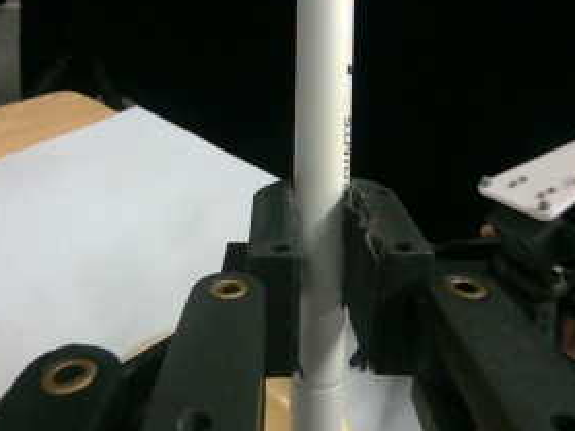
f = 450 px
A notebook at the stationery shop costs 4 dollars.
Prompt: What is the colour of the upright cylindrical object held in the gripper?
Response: The upright cylindrical object is white.

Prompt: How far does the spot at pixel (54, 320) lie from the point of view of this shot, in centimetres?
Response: 27.5

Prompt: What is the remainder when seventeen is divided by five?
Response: The remainder is two.

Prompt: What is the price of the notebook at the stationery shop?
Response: The notebook costs 4 dollars.

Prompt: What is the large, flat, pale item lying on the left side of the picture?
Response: It appears to be a large sheet of paper.

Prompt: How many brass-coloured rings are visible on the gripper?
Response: Three rings

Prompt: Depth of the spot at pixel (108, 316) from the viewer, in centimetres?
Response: 29.1

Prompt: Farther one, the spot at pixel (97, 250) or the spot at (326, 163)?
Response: spot at pixel (97, 250)

